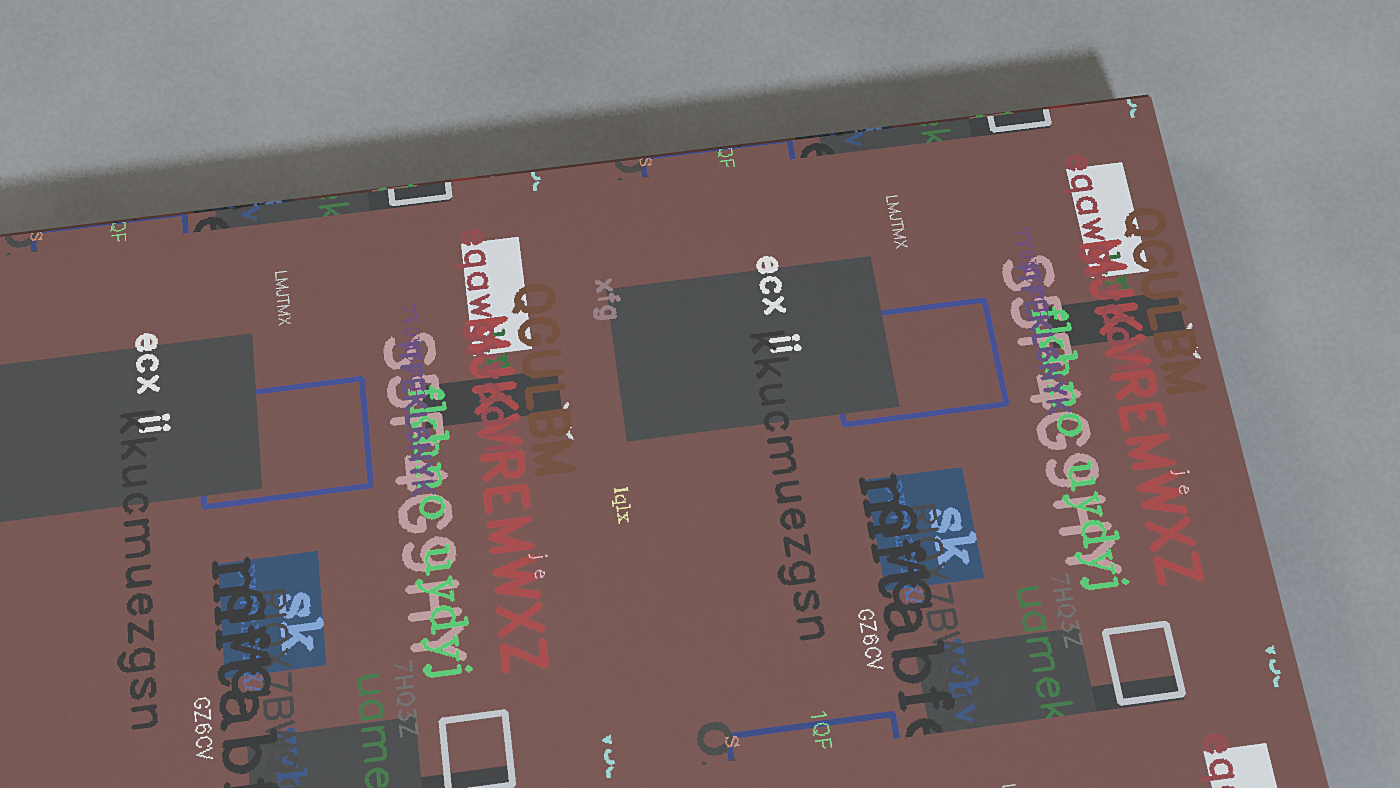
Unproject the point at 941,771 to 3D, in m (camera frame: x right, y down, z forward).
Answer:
(0.030, 0.047, 0.295)

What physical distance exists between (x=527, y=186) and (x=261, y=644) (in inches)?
2.91

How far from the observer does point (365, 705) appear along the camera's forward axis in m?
0.30

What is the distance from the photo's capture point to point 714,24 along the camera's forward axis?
360 mm

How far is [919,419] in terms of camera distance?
316 mm

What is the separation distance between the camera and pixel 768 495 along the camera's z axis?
0.31m

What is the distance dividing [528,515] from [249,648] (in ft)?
0.13

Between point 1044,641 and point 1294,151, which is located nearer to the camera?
point 1044,641

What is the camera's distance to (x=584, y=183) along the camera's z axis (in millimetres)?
331

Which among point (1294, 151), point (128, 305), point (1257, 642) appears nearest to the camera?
point (1257, 642)

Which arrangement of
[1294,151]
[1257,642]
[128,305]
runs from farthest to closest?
[1294,151] → [128,305] → [1257,642]

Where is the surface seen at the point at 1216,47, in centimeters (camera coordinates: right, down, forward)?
(7.7, -5.2, 35.7)

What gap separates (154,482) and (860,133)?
10.8 centimetres

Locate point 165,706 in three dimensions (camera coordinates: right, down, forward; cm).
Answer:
(-6.7, 3.9, 29.9)

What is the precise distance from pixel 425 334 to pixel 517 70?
0.178 ft

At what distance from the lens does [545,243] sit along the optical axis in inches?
12.89

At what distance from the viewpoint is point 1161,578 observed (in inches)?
12.05

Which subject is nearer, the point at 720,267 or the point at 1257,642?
the point at 1257,642

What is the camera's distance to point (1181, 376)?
1.044 feet

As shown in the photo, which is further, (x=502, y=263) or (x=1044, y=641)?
(x=502, y=263)

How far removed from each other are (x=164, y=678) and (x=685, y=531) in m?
0.07

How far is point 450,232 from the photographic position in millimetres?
328

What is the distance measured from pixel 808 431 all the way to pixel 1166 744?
0.200 feet
